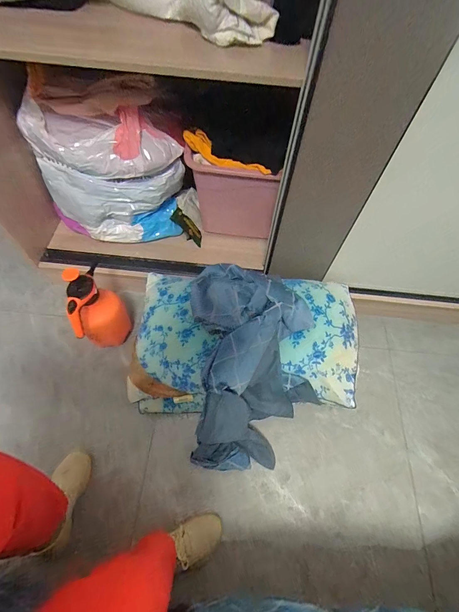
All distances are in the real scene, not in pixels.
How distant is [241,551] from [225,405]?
1.323 ft

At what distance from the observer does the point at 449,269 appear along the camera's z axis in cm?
106.3

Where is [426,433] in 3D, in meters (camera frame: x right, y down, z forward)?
(0.650, 0.422, 1.014)

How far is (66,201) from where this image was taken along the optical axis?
3.464 feet

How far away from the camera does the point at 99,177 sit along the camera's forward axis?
0.952 meters

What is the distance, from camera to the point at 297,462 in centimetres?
92.4

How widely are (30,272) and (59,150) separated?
484 millimetres

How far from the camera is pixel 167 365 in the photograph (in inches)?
33.40

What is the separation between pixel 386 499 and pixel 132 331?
3.121 ft

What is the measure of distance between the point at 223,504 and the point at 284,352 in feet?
1.560

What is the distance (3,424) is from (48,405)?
143 millimetres

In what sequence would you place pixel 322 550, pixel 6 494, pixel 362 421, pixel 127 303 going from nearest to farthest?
pixel 6 494, pixel 322 550, pixel 362 421, pixel 127 303

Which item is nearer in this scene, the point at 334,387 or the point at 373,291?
the point at 334,387

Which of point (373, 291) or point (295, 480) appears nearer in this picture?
point (295, 480)

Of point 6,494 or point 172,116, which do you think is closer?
point 6,494

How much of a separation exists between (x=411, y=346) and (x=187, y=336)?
848 mm

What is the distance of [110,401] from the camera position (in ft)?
3.466

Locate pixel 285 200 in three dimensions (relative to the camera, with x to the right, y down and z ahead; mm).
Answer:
(143, -267, 779)

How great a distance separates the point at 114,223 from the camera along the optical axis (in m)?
1.100

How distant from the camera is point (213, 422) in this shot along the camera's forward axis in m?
0.843

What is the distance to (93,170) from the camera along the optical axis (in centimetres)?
93.7

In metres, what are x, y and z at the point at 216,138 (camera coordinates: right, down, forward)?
(-0.040, -0.514, 0.944)

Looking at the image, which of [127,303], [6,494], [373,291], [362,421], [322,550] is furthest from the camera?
[127,303]
